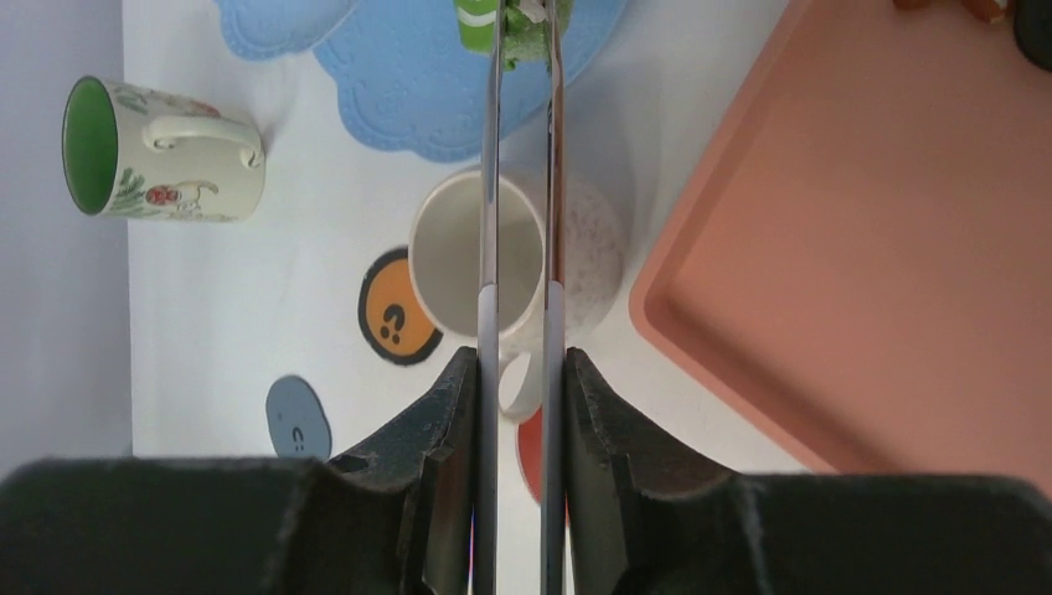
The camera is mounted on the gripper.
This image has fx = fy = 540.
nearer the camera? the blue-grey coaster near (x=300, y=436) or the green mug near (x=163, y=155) The green mug
